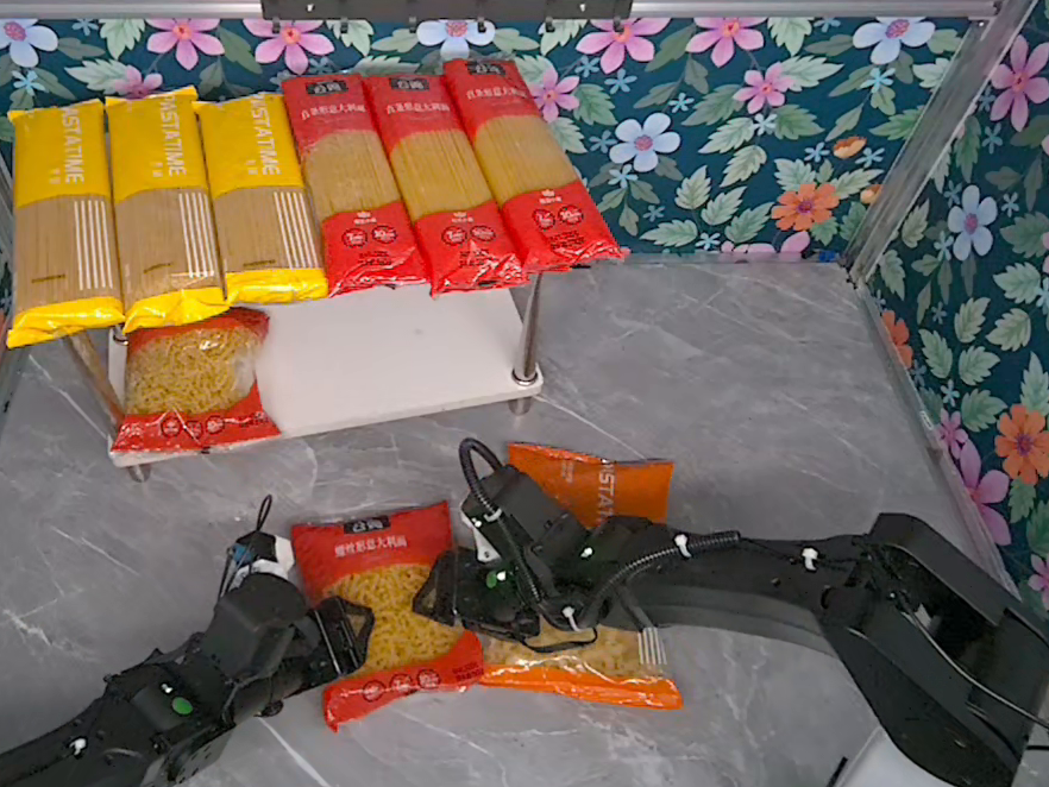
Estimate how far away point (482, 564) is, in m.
0.817
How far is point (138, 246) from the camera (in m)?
0.734
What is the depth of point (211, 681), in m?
0.662
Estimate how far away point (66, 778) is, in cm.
53.9
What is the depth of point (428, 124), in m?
0.827
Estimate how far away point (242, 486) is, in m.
1.012
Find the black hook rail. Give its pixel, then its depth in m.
(339, 7), 0.936 m
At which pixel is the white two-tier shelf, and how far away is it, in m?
(333, 364), 1.024 m
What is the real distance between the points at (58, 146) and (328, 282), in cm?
31.0
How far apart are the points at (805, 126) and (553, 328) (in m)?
0.405
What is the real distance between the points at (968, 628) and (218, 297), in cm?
55.2
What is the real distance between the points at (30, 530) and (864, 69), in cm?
110.8
